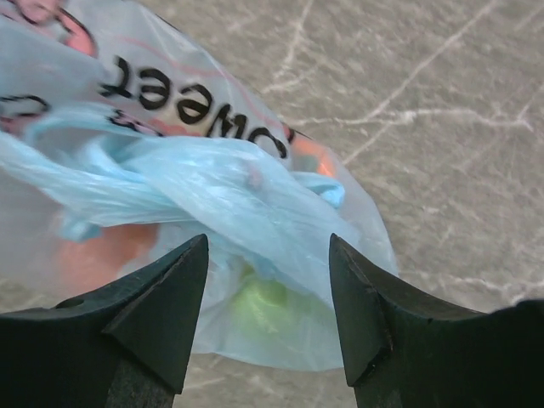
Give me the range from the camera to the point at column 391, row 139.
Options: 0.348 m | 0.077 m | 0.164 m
0.348 m
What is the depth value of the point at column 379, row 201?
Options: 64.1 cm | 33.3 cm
33.3 cm
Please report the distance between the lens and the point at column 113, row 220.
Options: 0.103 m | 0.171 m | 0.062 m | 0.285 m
0.171 m
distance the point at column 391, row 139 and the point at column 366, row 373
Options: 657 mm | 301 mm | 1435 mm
301 mm
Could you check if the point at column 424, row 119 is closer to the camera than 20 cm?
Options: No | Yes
No
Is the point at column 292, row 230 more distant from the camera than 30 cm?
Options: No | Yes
No
